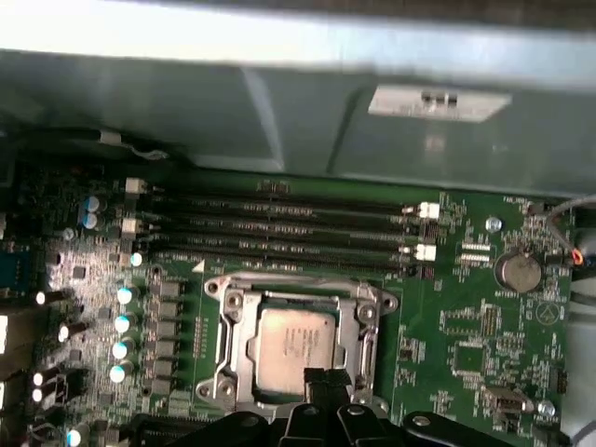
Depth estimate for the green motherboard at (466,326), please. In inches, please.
7.7in
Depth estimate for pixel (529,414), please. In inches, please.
7.6in
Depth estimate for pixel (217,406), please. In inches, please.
7.7in
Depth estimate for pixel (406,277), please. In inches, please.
7.7in
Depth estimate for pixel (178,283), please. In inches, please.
7.6in
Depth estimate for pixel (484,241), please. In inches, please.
7.7in
